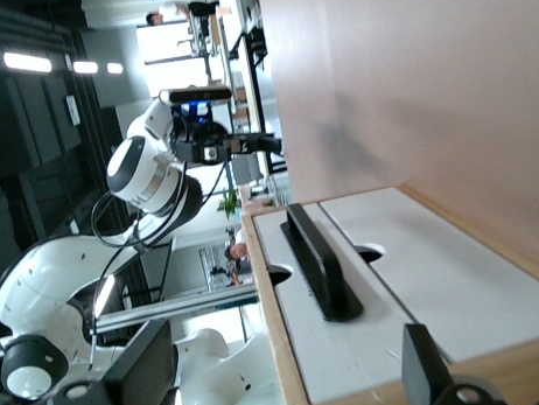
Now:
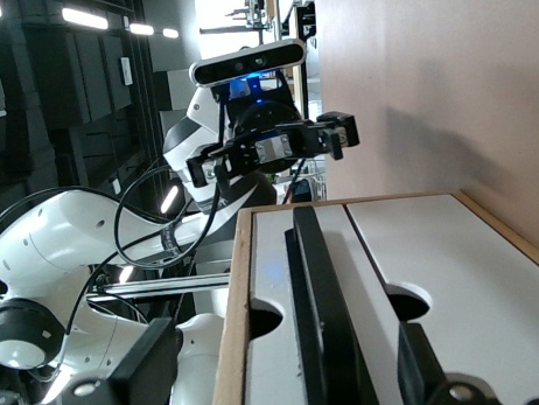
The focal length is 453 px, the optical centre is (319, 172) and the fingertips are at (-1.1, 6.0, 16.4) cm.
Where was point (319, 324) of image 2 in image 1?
[321, 258]
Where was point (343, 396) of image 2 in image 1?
[338, 296]
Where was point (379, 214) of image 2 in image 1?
[345, 205]
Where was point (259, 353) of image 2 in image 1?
[283, 290]
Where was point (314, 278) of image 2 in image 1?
[313, 240]
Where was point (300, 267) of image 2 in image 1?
[299, 240]
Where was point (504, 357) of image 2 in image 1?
[428, 272]
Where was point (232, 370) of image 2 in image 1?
[269, 299]
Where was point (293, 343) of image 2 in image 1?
[302, 282]
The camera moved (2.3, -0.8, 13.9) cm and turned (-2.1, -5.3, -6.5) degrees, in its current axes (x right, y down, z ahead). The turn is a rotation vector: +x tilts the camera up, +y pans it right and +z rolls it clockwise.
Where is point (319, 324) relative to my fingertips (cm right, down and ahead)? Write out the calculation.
In image 1: (321, 258)
Lens distortion: small
Corrected for the turn = (321, 258) rotated by (2.1, 5.3, 6.5) degrees = (354, 243)
Disparity in y = 243 - 324 = -81 px
Pixels from centre = 243 - 172 = 71 px
Depth = (focal length · move down - pixels from centre · move ahead) / disparity = (453 · (-0.8) - 71 · 13.9) / (-81) = (-362.4 - 986.9) / (-81) = -1349.3 / (-81) = 16.7 cm
Right of the camera = (x - centre x) · depth / focal length = (319 - 319) · 16.7 / 453 = 0.0 cm
Down from the camera = (y - centre y) · depth / focal length = (324 - 172) · 16.7 / 453 = 5.6 cm
From the fingertips = (right, down, depth) - fingertips = (0.0, 5.6, 16.7) - (-1.1, 6.0, 16.4) = (1.1, -0.4, 0.3) cm
Between the fingers? yes
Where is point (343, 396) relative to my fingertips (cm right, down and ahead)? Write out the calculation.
In image 1: (338, 296)
Lens distortion: small
Corrected for the turn = (338, 296) rotated by (2.1, 5.3, 6.5) degrees = (367, 283)
Disparity in y = 283 - 396 = -113 px
Pixels from centre = 283 - 172 = 111 px
Depth = (focal length · move down - pixels from centre · move ahead) / disparity = (453 · (-0.8) - 111 · 13.9) / (-113) = (-362.4 - 1542.9) / (-113) = -1905.3 / (-113) = 16.9 cm
Right of the camera = (x - centre x) · depth / focal length = (343 - 319) · 16.9 / 453 = 0.9 cm
Down from the camera = (y - centre y) · depth / focal length = (396 - 172) · 16.9 / 453 = 8.4 cm
From the fingertips = (right, down, depth) - fingertips = (0.9, 8.4, 16.9) - (-1.1, 6.0, 16.4) = (2.0, 2.4, 0.5) cm
Between the fingers? no
